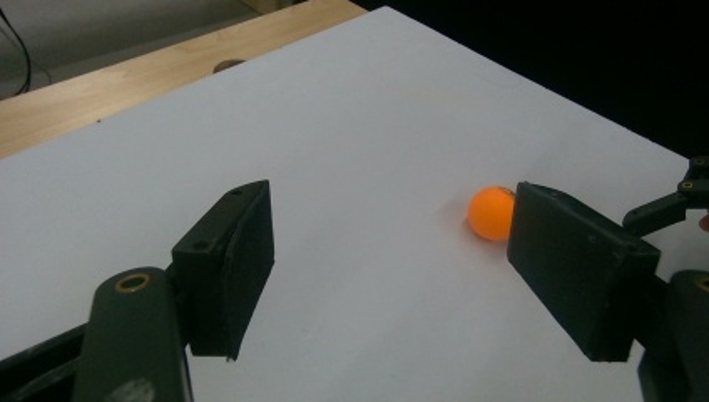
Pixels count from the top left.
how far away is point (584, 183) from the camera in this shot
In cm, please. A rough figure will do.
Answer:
Approx. 34 centimetres.
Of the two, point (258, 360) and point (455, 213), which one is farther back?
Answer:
Point (455, 213).
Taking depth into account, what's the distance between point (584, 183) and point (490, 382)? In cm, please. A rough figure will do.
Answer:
Approx. 22 centimetres.
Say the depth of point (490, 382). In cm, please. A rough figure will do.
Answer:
Approx. 22 centimetres.
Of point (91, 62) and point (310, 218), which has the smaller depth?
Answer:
Point (310, 218).
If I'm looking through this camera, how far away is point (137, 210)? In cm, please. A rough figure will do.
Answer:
Approx. 26 centimetres.
